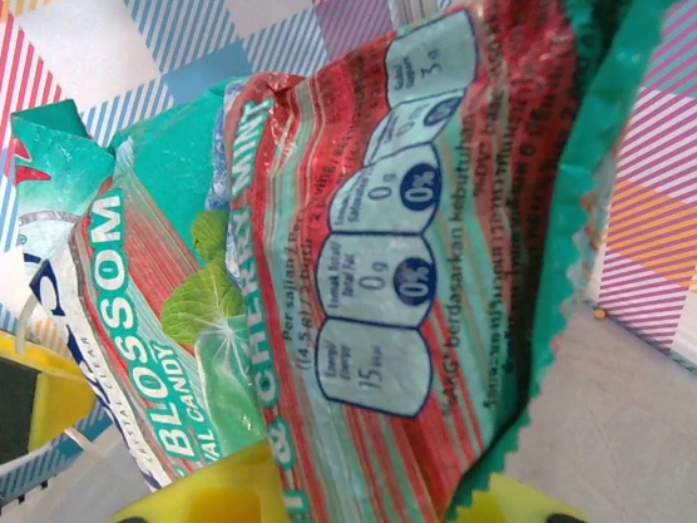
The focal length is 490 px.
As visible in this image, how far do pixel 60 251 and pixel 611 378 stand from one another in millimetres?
518

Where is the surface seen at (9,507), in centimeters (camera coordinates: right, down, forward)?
(-41.3, 29.9, 57.5)

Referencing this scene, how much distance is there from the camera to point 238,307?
0.275 feet

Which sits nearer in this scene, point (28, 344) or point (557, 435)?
point (28, 344)

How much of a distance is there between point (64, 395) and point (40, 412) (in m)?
0.01

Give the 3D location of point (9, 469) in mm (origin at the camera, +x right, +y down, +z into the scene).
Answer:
(-435, 267, 608)

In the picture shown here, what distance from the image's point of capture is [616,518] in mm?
397

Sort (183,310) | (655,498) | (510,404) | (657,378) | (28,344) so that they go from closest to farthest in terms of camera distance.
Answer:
(510,404) → (183,310) → (28,344) → (655,498) → (657,378)

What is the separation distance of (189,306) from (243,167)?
0.03m

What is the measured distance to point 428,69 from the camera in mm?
62

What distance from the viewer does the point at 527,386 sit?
52mm

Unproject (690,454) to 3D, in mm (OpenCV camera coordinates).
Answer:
(293, 166, 419)

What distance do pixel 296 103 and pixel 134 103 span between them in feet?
1.55

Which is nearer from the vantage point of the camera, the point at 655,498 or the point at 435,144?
the point at 435,144

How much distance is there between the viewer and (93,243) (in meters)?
0.10

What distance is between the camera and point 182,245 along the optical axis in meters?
0.09

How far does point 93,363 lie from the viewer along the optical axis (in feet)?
0.35

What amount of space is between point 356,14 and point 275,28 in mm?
97

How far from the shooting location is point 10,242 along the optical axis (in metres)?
0.48

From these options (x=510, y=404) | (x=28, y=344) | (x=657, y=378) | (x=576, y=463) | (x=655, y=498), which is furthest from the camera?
(x=657, y=378)

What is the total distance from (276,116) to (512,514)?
0.07 meters

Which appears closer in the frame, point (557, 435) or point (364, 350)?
point (364, 350)

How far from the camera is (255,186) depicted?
2.82 inches
